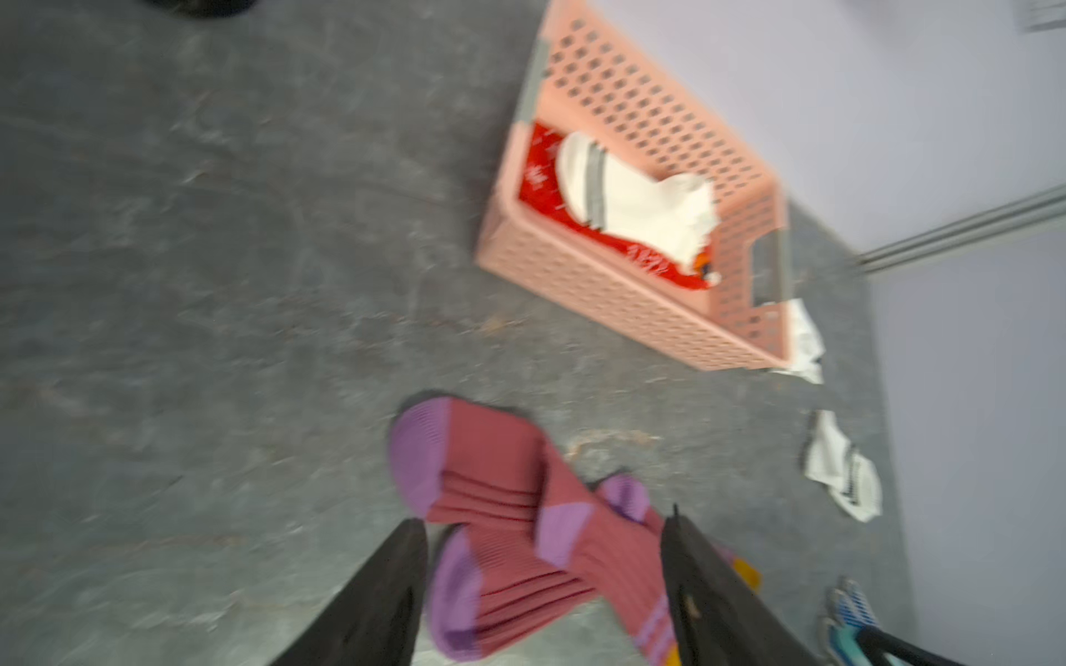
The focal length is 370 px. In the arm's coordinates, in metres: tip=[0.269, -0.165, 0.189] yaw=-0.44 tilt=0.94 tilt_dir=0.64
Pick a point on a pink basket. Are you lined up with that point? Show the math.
Pink basket: pixel (597, 89)
Going straight down, the gripper lands at: (389, 494)
Offset right in the picture: about 0.140 m
Offset up in the picture: about 0.332 m
Picture right, in the arm's axes = (cos(yaw), sin(yaw)) = (cos(-0.44), sin(-0.44)) = (0.905, -0.426)
Picture up, in the arm's axes = (-sin(yaw), cos(yaw)) = (0.426, 0.905)
Move = offset right * picture right + offset up * picture up = 0.140 * (0.905, -0.426) + 0.332 * (0.426, 0.905) = (0.268, 0.241) m
Target = tip + move = (0.269, -0.165) + (0.268, 0.241) = (0.537, 0.076) m
Length of the move = sqrt(0.268^2 + 0.241^2) = 0.360 m
Lined up (within 0.02 m)? 0.360 >= 0.02, so no
